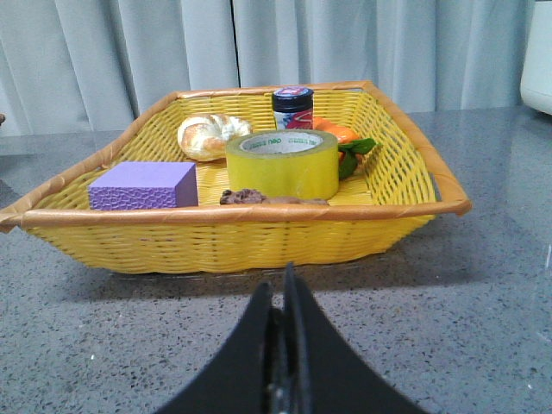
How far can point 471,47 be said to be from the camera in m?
0.70

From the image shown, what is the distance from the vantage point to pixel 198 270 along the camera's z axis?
29.6cm

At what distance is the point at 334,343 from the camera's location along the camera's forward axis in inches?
3.17

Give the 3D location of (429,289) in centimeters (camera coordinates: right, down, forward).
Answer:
(10.2, 6.0, 27.8)

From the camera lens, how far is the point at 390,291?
27.9 centimetres

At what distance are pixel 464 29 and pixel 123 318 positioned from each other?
0.68 m

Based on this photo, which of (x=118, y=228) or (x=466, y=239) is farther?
(x=466, y=239)

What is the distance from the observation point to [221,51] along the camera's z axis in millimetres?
718

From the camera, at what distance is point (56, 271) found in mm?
335

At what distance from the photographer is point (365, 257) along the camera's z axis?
318mm

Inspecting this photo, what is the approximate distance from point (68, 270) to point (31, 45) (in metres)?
0.56

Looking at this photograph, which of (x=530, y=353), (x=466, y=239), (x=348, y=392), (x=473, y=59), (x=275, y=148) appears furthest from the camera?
(x=473, y=59)

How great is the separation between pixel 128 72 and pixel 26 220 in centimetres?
56.2

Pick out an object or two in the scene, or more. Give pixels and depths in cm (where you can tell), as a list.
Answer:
- yellow tape roll (283, 162): 36.7 cm
- dark-lidded jar (292, 107): 47.9 cm
- carrot (340, 134)
- yellow basket (259, 232): 26.3 cm
- bread roll (210, 134): 50.0 cm

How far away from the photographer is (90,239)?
268mm

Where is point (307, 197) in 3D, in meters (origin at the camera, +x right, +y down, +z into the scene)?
(0.031, 0.000, 0.383)

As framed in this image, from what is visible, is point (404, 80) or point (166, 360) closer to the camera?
point (166, 360)

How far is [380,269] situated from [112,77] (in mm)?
624
